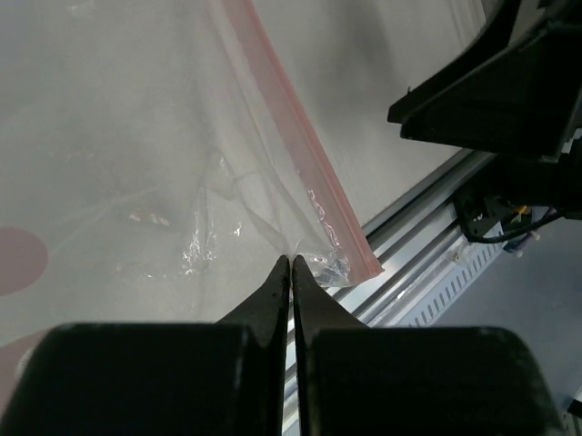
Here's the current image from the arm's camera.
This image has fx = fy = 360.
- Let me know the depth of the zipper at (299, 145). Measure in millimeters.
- 296 millimetres.
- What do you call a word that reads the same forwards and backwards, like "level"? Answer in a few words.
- A palindrome
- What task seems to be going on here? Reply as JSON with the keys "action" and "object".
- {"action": "handling", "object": "clear plastic zip bag"}
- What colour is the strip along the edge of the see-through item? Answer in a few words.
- Pinkish red
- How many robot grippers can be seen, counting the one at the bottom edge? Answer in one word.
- Two
